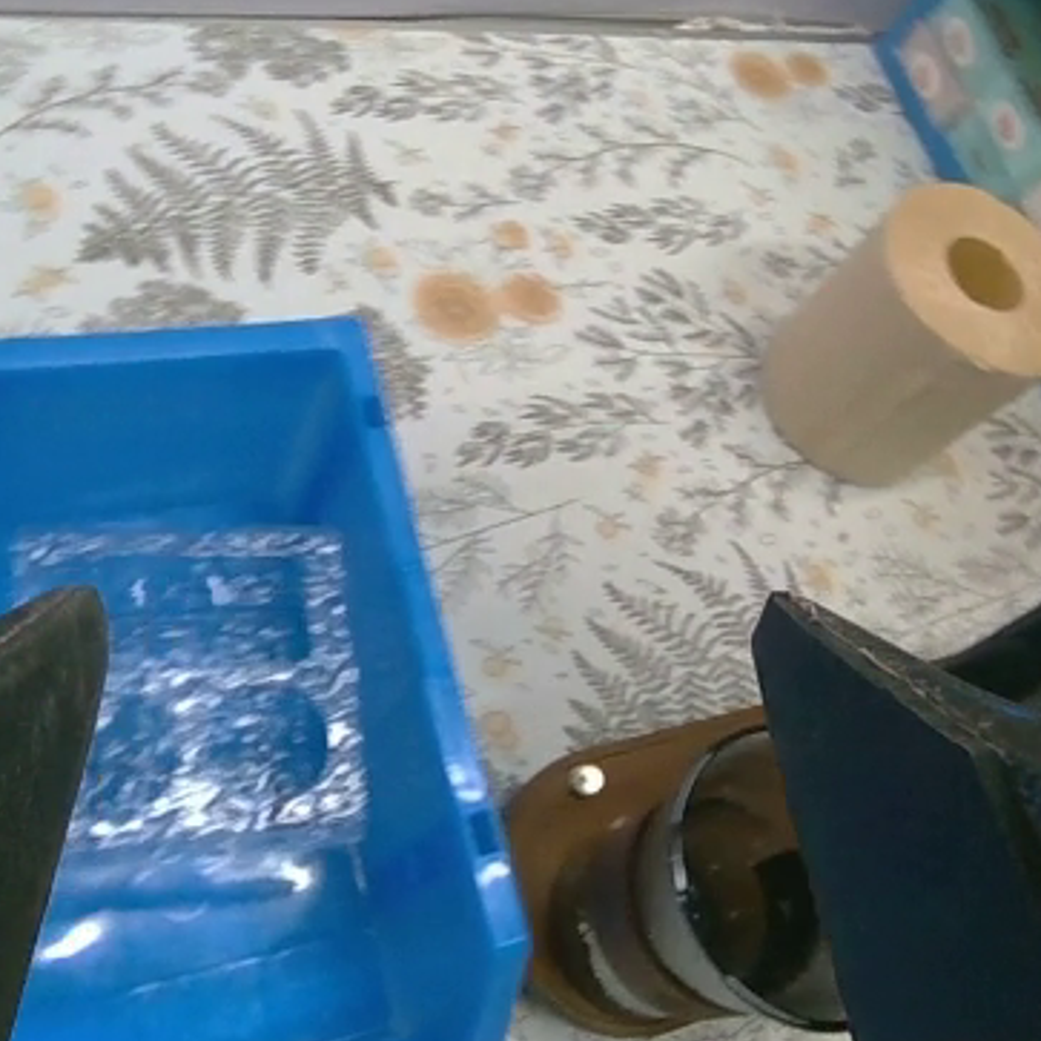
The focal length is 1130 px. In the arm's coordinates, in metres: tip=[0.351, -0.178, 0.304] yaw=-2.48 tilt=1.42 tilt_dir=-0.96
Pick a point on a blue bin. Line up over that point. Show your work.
Blue bin: at (207, 1022)
Spot straight below the gripper: (179, 939)
Offset right in the image ≈ 0.013 m
Offset up in the image ≈ -0.025 m
Image right, in the arm's axes = (cos(yaw), sin(yaw)) = (cos(-2.48), sin(-2.48)) = (-0.789, -0.614)
Image up, in the arm's axes = (-sin(yaw), cos(yaw)) = (0.614, -0.789)
Move = offset right × image right + offset up × image up = 0.013 × (-0.789, -0.614) + (-0.025) × (0.614, -0.789) = (-0.026, 0.012) m
Goal = tip + move = (0.351, -0.178) + (-0.026, 0.012) = (0.325, -0.166) m
Length of the move = √((-0.026)² + 0.012²) = 0.029 m
Lined up before the move (within 0.02 m)? 0.029 ≥ 0.02, so no
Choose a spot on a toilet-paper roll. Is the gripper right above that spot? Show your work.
Toilet-paper roll: at (953, 311)
Spot straight below the gripper: (179, 939)
Offset right in the image ≈ 0.280 m
Offset up in the image ≈ 0.249 m
Image right, in the arm's axes = (cos(yaw), sin(yaw)) = (cos(-2.48), sin(-2.48)) = (-0.789, -0.614)
Image up, in the arm's axes = (-sin(yaw), cos(yaw)) = (0.614, -0.789)
Move = offset right × image right + offset up × image up = 0.280 × (-0.789, -0.614) + 0.249 × (0.614, -0.789) = (-0.068, -0.368) m
Goal = tip + move = (0.351, -0.178) + (-0.068, -0.368) = (0.283, -0.546) m
Length of the move = √((-0.068)² + (-0.368)²) = 0.374 m
Lined up (within 0.02 m)? 0.374 ≥ 0.02, so no
